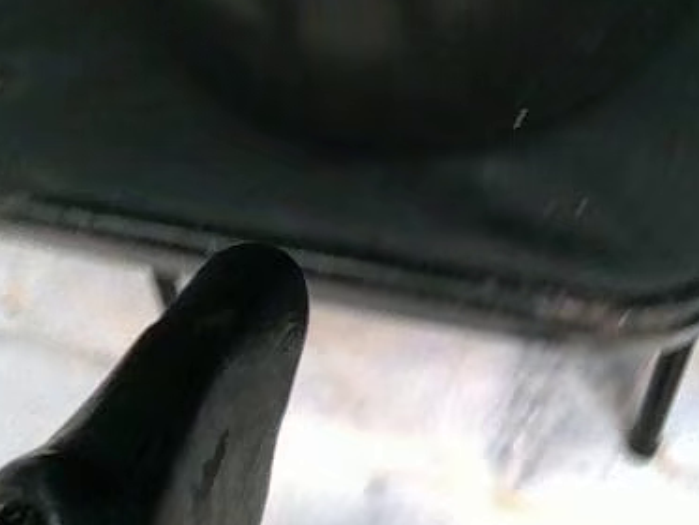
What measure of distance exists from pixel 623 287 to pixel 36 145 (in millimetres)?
243

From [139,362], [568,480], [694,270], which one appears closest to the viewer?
[139,362]

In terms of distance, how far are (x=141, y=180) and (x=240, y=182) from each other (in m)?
0.04

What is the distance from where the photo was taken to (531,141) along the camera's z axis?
27.7cm

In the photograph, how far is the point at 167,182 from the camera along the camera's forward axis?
11.97 inches

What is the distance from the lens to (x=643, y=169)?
270mm

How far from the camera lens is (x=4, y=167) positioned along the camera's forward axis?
0.32 metres

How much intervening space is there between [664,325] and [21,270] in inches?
25.89

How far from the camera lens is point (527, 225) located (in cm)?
27.2

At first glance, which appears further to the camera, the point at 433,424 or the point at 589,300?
the point at 433,424

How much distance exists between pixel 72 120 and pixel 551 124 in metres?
0.20

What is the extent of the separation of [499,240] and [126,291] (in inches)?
20.74

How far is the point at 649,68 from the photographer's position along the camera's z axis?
0.903ft

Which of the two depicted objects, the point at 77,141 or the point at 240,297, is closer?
the point at 240,297

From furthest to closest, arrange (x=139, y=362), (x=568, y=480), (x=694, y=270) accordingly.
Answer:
(x=568, y=480), (x=694, y=270), (x=139, y=362)

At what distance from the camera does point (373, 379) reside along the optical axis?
656 millimetres

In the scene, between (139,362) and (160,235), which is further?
(160,235)

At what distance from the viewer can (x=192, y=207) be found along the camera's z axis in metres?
0.30

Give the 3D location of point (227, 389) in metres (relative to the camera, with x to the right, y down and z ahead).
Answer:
(-0.012, 0.012, 0.075)

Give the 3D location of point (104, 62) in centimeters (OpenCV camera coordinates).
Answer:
(-10.3, -8.4, 32.3)

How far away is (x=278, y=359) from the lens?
9.2cm

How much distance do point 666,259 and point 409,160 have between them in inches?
3.99

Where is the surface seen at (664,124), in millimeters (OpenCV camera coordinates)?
(119, -52, 271)
